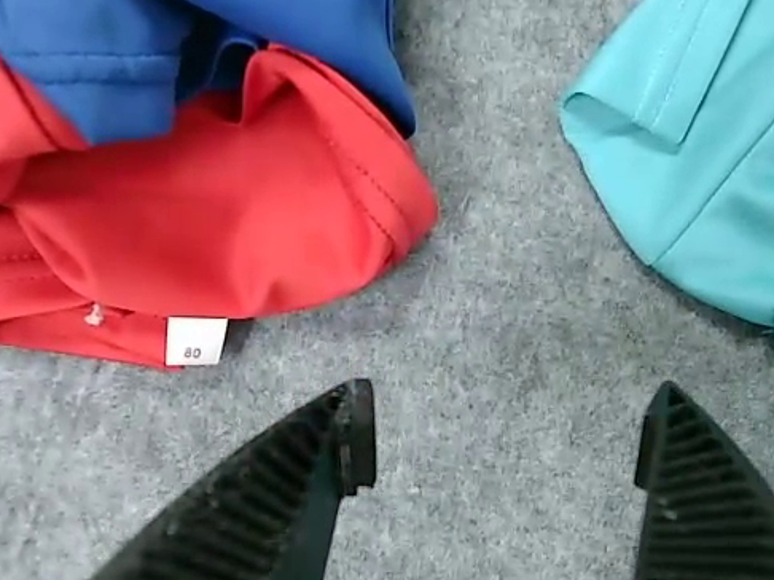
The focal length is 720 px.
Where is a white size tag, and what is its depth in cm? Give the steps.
Pixel: (193, 338)
Edges: (166, 341), (223, 341)
Apparent span = 223 - 166 = 57 px
Actual span ≈ 1.5 cm
Distance = focal length * actual span / apparent span = 720 * 1.5 / 57 = 18.9 cm
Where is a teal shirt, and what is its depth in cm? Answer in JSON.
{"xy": [749, 123], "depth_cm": 21.5}
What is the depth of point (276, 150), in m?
0.191
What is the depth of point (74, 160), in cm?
18.0
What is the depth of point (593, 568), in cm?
21.9
